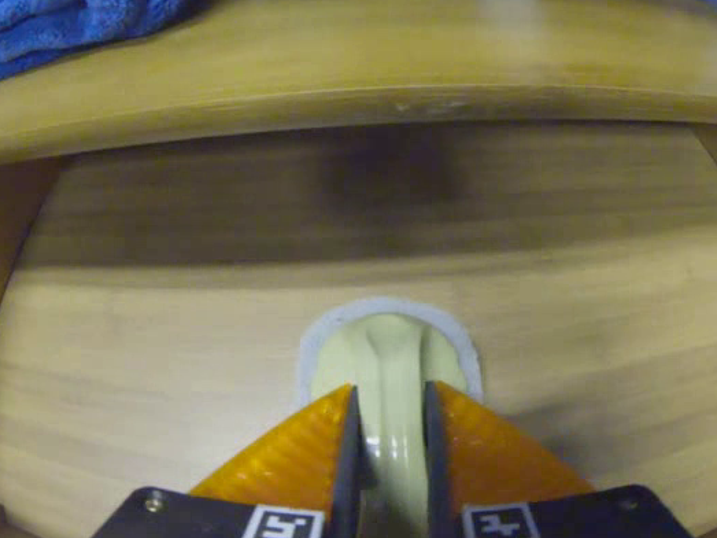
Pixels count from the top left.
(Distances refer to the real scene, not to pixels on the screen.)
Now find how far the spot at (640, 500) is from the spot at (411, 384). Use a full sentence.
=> The real-world distance between the spot at (411, 384) and the spot at (640, 500) is approximately 85 millimeters.
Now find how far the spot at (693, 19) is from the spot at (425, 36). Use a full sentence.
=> The real-world distance between the spot at (425, 36) and the spot at (693, 19) is approximately 171 millimeters.
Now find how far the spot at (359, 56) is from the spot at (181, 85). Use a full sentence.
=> The real-world distance between the spot at (181, 85) and the spot at (359, 56) is approximately 56 millimeters.
